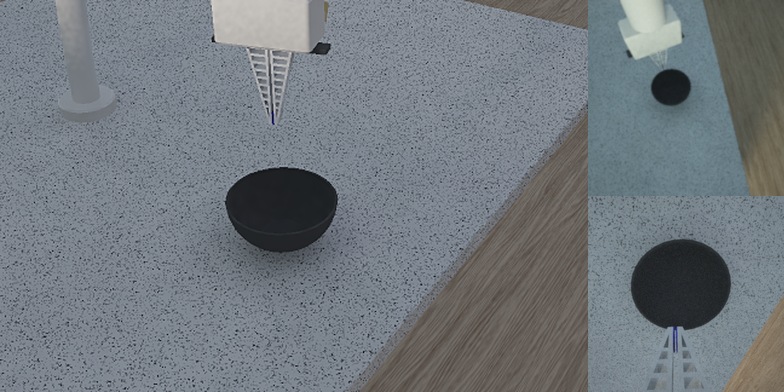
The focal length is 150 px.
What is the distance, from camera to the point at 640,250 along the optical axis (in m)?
0.236

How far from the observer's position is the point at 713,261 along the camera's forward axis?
22.3cm

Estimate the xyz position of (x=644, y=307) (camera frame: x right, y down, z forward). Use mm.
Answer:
(-63, 21, 230)

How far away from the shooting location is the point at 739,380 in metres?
1.909

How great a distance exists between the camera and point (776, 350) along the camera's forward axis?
172.4 centimetres

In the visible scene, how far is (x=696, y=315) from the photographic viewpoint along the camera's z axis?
0.837 ft

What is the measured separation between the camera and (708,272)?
0.246 m

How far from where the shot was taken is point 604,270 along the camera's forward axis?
9.59 inches

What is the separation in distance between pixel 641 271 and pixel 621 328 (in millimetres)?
146

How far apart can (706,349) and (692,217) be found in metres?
0.263

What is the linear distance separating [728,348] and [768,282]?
6.41 inches

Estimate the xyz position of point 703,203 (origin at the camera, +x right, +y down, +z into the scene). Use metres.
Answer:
(0.024, -0.126, 0.217)

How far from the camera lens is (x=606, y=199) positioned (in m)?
0.202

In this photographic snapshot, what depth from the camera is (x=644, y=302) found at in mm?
235

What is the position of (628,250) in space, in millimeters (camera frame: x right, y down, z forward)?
(-90, -68, 233)

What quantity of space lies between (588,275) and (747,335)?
0.327m

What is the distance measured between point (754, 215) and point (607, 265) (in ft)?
0.777
